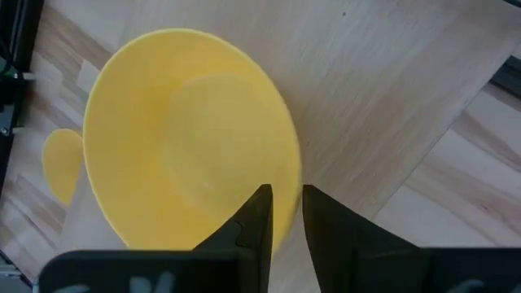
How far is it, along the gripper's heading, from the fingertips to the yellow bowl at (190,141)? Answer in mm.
around 46mm

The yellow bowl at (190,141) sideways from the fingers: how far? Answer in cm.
5.1cm to the left

